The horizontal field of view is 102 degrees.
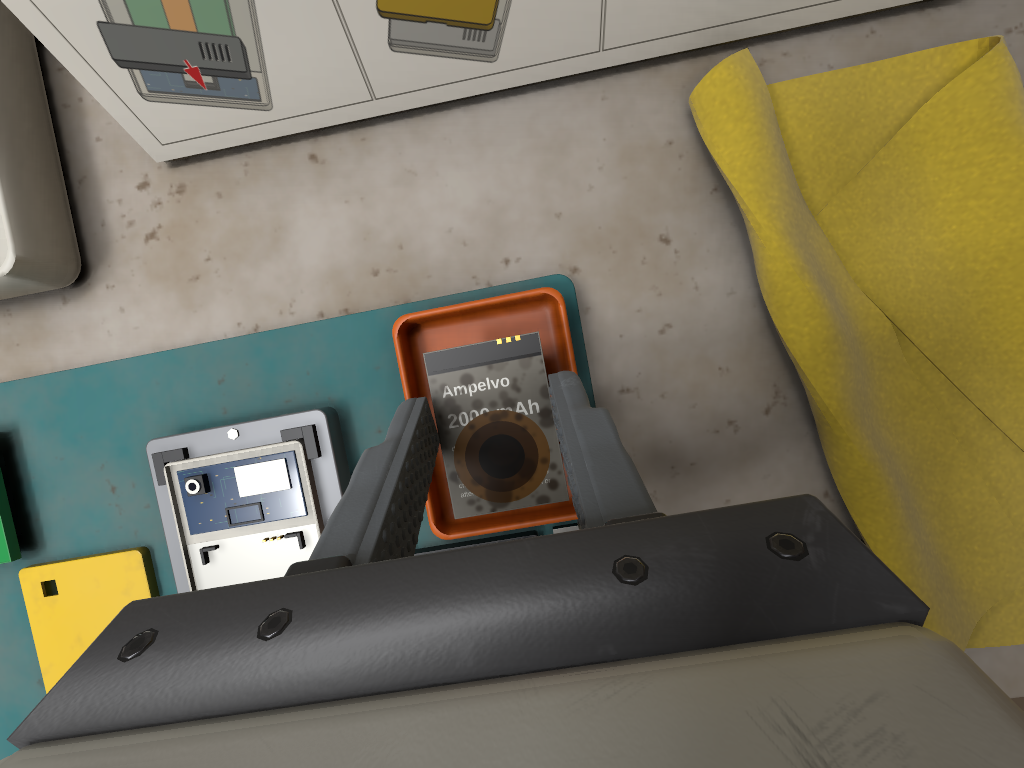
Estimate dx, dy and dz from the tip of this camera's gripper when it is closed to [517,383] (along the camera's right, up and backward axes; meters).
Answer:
(0.009, 0.009, -0.001)

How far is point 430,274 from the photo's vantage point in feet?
0.646

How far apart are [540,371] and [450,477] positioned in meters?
0.052

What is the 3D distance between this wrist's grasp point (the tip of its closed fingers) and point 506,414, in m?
0.006

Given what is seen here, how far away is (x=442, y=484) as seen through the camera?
193 mm

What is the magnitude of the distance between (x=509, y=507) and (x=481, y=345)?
6.2cm

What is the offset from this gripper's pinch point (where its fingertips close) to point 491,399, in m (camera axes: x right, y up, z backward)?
(0.000, 0.003, -0.001)

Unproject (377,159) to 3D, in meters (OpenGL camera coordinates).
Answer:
(-0.064, 0.106, -0.195)

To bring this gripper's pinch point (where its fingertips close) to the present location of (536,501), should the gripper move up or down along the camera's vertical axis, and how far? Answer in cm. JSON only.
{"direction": "down", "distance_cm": 3.5}

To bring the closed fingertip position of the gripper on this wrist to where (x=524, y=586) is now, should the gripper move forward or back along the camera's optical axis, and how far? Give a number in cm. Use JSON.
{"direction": "back", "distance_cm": 9.6}

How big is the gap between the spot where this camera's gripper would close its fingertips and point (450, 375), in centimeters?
2.0

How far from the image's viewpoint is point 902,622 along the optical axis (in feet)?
0.148

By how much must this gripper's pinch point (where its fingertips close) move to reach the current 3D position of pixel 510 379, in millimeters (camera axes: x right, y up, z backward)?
(7, 11, -1)

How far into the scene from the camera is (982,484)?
0.188 m

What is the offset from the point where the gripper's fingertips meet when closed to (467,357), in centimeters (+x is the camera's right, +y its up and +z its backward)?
(-0.9, 1.9, -0.1)

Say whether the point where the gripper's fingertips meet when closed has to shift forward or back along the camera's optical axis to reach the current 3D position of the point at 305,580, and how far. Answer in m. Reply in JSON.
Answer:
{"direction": "back", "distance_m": 0.088}

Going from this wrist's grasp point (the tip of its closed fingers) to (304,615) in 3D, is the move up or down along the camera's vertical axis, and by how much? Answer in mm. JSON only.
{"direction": "down", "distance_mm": 24}

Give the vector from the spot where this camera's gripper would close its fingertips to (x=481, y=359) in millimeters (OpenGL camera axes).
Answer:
(-4, 18, -1)

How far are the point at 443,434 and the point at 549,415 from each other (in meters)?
0.040

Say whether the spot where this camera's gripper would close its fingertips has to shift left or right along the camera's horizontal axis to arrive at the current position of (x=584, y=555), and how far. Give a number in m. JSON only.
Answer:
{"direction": "right", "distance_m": 0.018}
